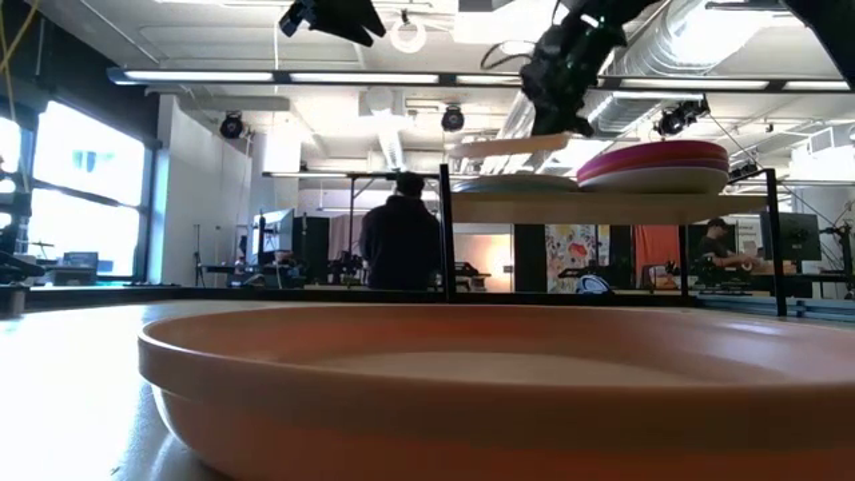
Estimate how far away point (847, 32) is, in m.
0.43
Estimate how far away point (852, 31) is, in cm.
43.0
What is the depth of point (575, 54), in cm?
68.5
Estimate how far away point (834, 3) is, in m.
0.44
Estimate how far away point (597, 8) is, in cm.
66.0
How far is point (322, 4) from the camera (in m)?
0.54
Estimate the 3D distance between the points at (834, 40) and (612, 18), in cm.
30.3
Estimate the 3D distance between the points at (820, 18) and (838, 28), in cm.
2.2
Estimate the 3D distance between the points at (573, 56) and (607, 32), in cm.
5.8
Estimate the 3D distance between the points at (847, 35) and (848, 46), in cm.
1.1
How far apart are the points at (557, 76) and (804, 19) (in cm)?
27.4
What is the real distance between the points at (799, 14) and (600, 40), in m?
0.26
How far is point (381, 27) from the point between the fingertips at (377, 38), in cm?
1.9
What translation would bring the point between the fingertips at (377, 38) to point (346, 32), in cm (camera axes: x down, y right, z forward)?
-0.1, -3.7, -1.2
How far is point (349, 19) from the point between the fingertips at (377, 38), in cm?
4.1
